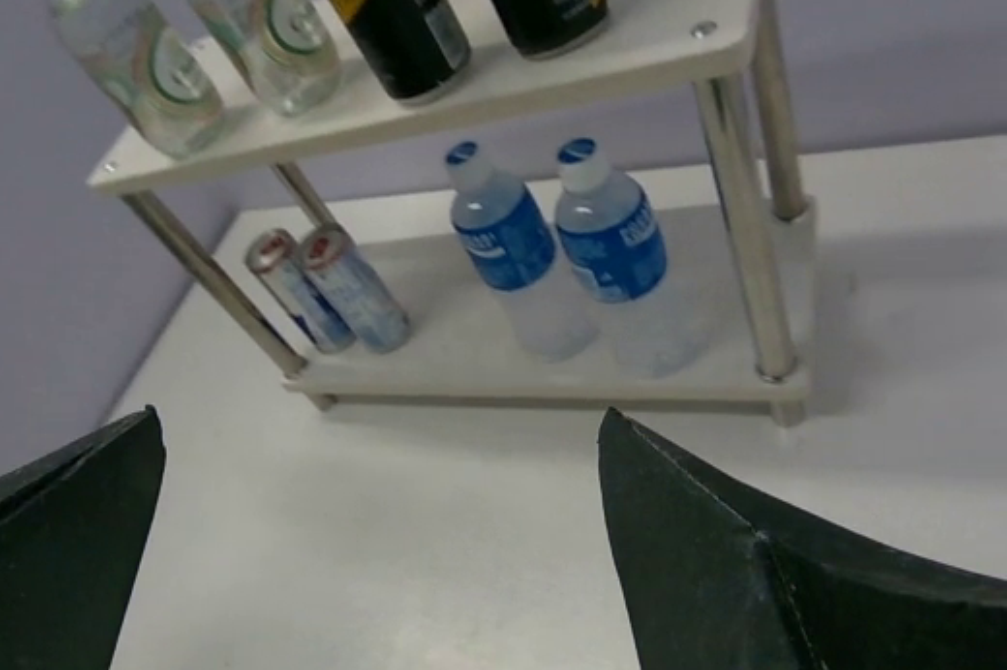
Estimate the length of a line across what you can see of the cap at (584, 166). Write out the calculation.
Actual size ≈ 3.2 cm
Edges: (578, 140), (590, 191)
Apparent size = √((590 − 578)² + (191 − 140)²) = 52 px
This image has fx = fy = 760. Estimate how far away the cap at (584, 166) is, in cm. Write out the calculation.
Depth = focal length × actual size / apparent size = 760 × 3.2 / 52 = 46.8 cm
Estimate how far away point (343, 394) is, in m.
0.765
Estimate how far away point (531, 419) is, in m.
0.704
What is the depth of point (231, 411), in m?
0.910
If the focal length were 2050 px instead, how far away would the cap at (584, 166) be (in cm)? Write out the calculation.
Depth = focal length × actual size / apparent size = 2050 × 3.2 / 52 = 126.2 cm
